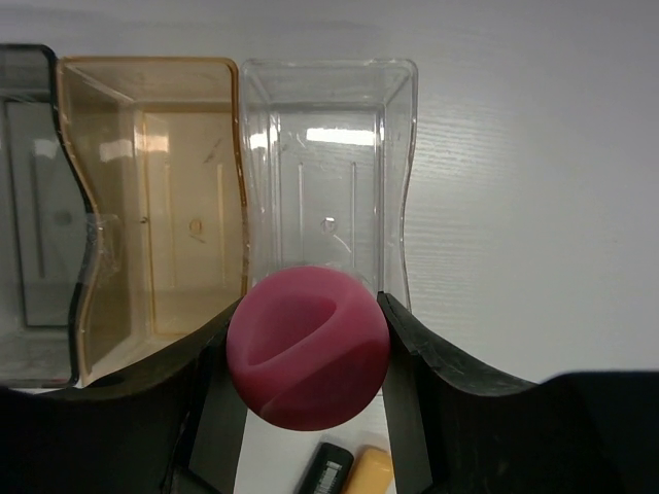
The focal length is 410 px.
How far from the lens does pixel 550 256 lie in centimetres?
26.8

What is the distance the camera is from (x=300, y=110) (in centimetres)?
24.6

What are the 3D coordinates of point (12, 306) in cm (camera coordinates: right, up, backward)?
(-20.4, -3.6, -25.7)

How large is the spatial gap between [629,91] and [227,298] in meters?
0.290

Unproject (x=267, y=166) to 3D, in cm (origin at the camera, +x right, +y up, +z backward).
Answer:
(-3.9, 5.1, -24.6)

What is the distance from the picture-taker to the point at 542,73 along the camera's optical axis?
25.4cm

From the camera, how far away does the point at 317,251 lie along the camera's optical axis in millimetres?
256

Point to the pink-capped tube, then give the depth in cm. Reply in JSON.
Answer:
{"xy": [307, 347], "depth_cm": 9.9}

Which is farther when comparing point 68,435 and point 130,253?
point 130,253

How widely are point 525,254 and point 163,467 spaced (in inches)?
10.06

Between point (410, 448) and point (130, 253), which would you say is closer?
point (410, 448)

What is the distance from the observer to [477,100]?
0.834 feet

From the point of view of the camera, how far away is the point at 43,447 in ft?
0.143

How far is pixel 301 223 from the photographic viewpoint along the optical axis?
25.3 centimetres

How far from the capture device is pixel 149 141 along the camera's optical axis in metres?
0.246

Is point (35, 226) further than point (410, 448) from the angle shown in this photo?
Yes

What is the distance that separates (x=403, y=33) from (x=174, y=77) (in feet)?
0.455

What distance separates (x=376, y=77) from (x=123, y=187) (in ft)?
0.531
